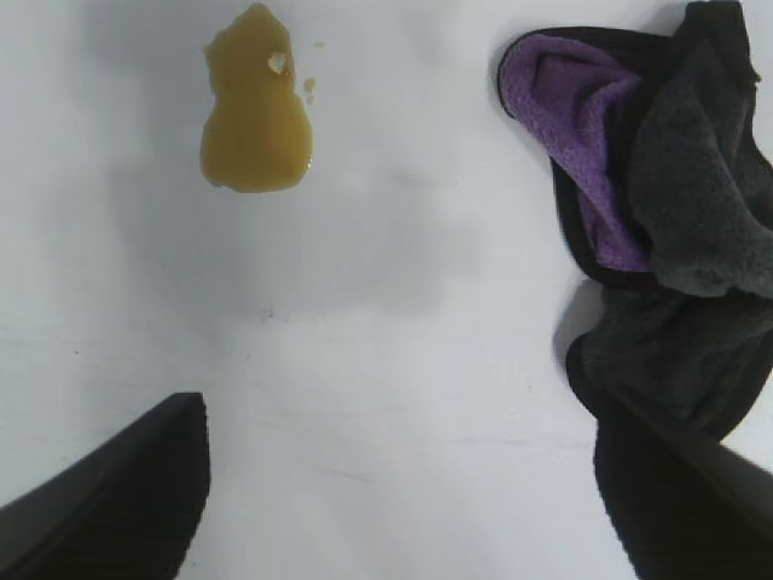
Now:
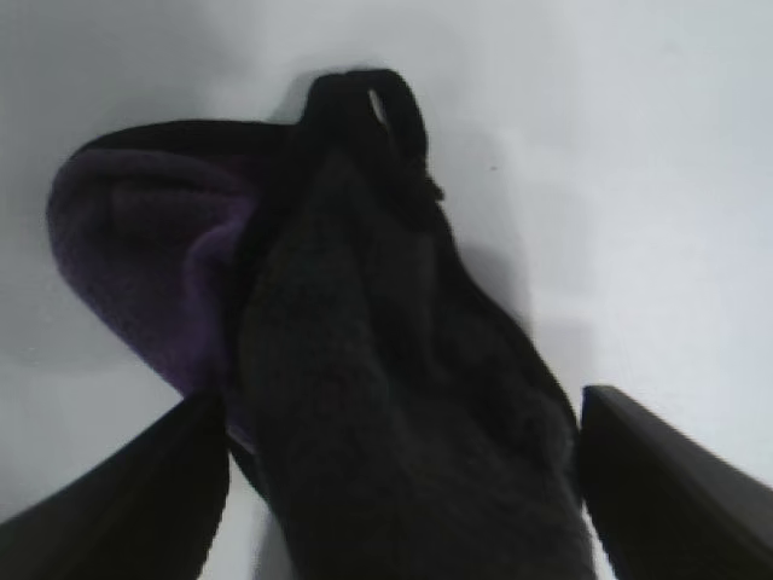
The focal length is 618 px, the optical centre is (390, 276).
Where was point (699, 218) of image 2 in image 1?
out of view
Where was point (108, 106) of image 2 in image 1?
[533, 17]
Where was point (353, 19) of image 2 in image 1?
out of view
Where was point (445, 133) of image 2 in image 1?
out of view
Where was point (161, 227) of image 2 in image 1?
[572, 83]
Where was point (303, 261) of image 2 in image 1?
[679, 99]
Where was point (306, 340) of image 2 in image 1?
[681, 137]
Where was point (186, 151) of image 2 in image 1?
[588, 43]
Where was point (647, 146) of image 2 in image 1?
out of view
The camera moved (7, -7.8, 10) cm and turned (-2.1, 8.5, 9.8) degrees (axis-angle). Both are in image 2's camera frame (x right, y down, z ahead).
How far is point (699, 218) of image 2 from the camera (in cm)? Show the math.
Match in image 1: out of view, so can't triangulate
Estimated depth: about 15.3 cm
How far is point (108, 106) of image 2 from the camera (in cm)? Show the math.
Match in image 1: (533, 17)
Lens distortion: small
Corrected for the turn = (533, 17) rotated by (2.1, -8.5, -9.8) degrees = (393, -18)
Parallax in x = 393 - 108 = 285 px
Pixels from centre = 393 - 390 = 3 px
Depth = (focal length * move right - pixels from centre * move ahead) / parallax = (618 * 7 - 3 * 10) / 285 = (4326 - 30) / 285 = 4296 / 285 = 15.1 cm
